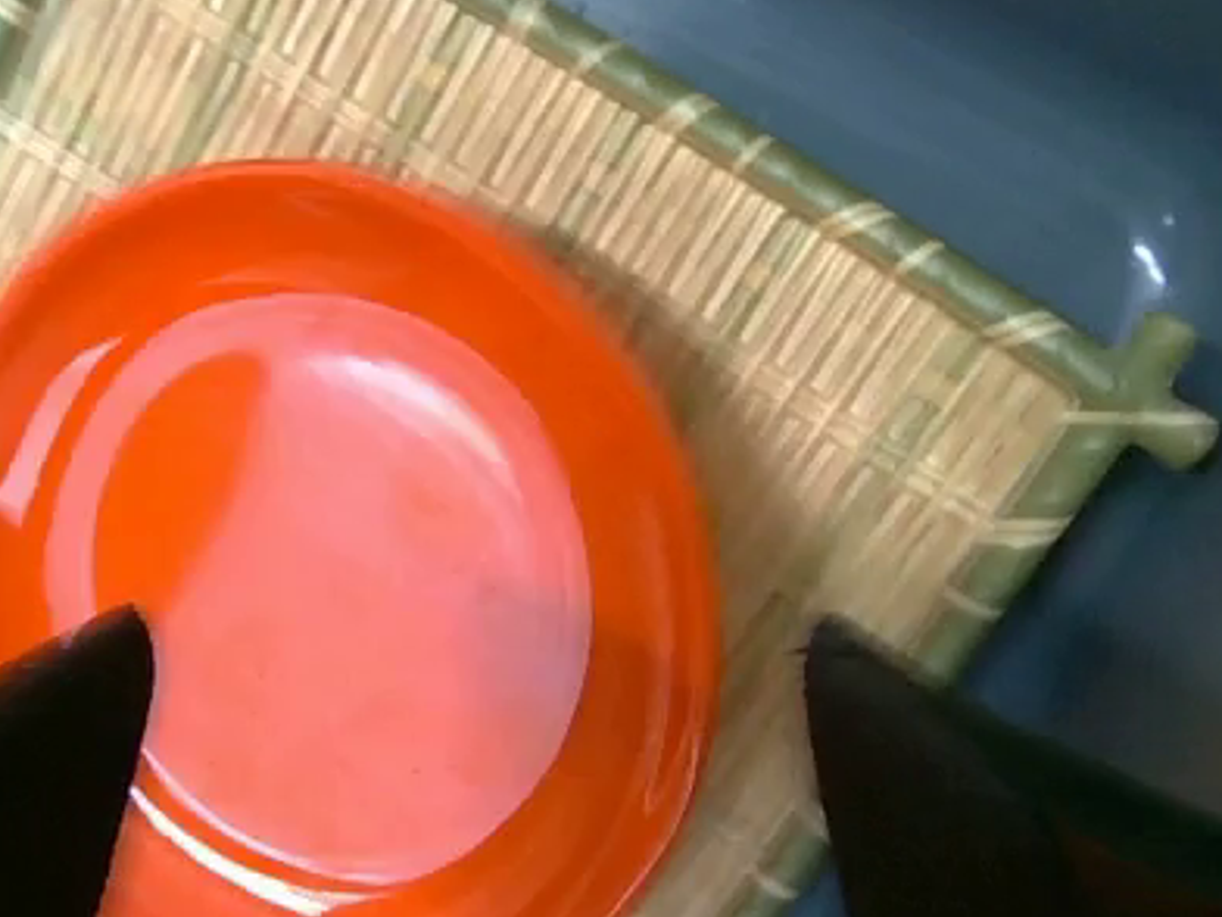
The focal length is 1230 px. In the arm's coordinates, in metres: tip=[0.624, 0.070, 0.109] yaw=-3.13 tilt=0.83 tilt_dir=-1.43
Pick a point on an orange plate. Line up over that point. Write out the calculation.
Orange plate: at (291, 410)
Spot straight below the gripper: (541, 574)
Error right in the image: about -0.045 m
Error up in the image: about 0.028 m
Image right, in the arm's axes = (cos(yaw), sin(yaw)) = (cos(-3.13), sin(-3.13)) = (-1.000, -0.012)
Image up, in the arm's axes = (-sin(yaw), cos(yaw)) = (0.012, -1.000)
Move = error right * image right + error up * image up = -0.045 * (-1.000, -0.012) + 0.028 * (0.012, -1.000) = (0.045, -0.027) m
Goal = tip + move = (0.624, 0.070) + (0.045, -0.027) = (0.669, 0.043) m
Length of the move = sqrt(0.045^2 + (-0.027)^2) = 0.052 m
Lined up to begin with (within 0.02 m)? 0.052 >= 0.02, so no
